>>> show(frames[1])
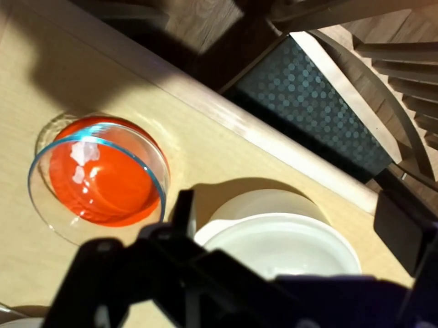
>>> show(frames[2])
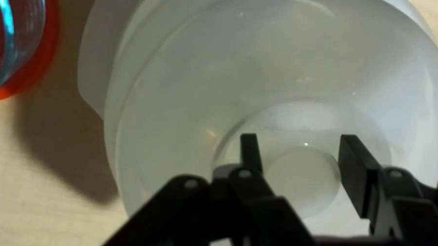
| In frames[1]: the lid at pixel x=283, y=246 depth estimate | 341 millimeters |
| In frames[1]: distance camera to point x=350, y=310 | 84 millimeters |
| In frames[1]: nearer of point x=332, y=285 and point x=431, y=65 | point x=332, y=285 |
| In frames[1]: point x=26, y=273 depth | 511 millimeters |
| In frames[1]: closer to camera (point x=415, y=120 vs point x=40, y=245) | point x=40, y=245 |
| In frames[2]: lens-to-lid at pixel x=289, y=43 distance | 152 millimeters |
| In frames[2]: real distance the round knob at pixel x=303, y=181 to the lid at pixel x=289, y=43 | 65 millimeters |
